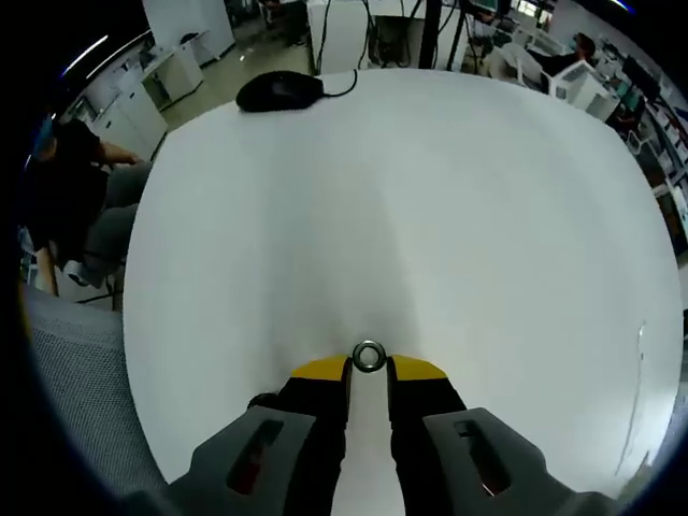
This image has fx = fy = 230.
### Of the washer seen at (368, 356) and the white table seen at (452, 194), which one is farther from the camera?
The white table is further away.

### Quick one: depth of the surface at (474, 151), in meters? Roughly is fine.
Close to 0.18 m.

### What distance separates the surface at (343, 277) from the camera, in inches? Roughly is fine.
Estimated at 6 in.

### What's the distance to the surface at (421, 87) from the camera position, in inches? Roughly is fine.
I'd estimate 9 in.

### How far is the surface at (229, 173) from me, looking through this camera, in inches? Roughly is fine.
I'd say 7 in.

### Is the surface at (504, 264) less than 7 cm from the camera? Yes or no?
no

